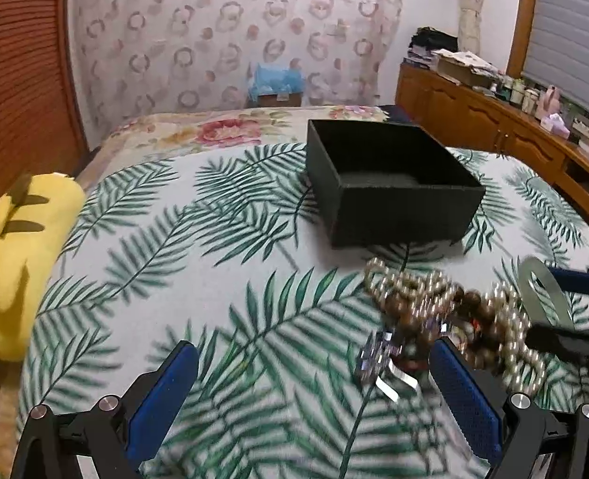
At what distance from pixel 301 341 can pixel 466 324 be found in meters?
0.106

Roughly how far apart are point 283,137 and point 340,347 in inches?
40.44

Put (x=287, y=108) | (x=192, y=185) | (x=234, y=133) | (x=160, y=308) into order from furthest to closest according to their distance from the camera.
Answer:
(x=287, y=108), (x=234, y=133), (x=192, y=185), (x=160, y=308)

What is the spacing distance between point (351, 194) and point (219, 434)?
0.163 m

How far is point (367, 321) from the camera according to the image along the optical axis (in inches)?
6.82

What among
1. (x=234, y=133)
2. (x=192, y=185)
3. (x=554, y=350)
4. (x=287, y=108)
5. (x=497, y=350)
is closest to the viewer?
(x=554, y=350)

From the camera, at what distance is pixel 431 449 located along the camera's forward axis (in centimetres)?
11.0

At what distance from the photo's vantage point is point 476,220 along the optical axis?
0.256 m

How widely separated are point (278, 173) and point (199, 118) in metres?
1.140

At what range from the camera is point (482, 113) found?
1274 mm

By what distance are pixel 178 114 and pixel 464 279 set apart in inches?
55.41

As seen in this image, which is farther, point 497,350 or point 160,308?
point 160,308

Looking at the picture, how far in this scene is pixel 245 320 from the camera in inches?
6.80

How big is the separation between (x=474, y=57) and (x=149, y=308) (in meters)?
2.168

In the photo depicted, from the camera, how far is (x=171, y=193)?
0.274 metres

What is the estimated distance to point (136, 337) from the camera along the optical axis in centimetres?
15.8

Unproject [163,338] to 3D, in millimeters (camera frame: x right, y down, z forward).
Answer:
(-83, 60, 160)

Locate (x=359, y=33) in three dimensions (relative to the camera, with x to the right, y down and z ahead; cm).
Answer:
(43.5, -151.8, 167.3)

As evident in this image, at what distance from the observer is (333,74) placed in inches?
74.11

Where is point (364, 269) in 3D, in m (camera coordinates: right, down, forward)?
(0.047, 0.020, 0.191)

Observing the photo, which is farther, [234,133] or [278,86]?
[278,86]

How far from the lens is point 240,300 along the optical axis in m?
0.184
